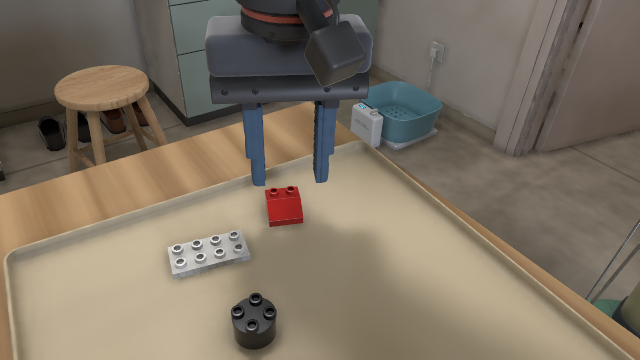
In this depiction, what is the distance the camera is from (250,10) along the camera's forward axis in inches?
11.43

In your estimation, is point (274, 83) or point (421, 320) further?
point (421, 320)

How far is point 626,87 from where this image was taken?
206.3cm

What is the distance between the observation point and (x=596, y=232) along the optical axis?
1.706 metres

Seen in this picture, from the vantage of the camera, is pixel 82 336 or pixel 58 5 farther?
pixel 58 5

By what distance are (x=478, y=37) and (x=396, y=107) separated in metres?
0.502

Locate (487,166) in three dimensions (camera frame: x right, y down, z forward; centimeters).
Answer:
(73.4, -5.9, 201.6)

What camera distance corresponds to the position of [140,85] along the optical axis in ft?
5.013

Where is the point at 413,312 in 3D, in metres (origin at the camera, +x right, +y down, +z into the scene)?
(0.072, 0.102, 0.354)

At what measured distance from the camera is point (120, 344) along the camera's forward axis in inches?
12.74

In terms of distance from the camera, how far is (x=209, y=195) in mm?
450

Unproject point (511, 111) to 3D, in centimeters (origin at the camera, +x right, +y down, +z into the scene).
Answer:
(83.2, -29.8, 199.8)

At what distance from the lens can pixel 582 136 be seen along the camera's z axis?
7.071 feet

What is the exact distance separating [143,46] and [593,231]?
215.6cm

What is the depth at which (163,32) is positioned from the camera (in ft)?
6.393

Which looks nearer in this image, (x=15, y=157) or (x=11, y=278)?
(x=11, y=278)

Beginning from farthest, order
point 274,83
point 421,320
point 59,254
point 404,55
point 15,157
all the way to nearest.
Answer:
point 404,55 > point 15,157 > point 59,254 > point 421,320 > point 274,83

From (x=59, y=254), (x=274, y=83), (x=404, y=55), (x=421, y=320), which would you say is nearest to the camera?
(x=274, y=83)

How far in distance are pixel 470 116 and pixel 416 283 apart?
78.21 inches

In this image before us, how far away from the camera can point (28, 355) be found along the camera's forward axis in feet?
1.030

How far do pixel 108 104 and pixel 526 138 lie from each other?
5.537 feet

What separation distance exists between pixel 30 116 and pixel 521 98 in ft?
7.263

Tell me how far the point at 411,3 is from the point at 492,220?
3.871 feet
